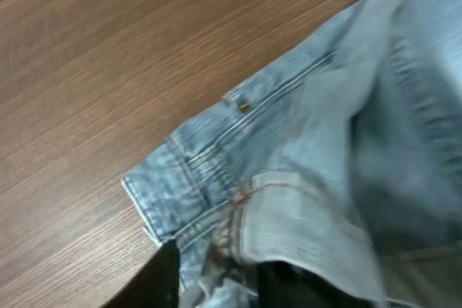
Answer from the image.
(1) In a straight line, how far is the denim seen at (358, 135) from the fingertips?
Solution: 5.0 in
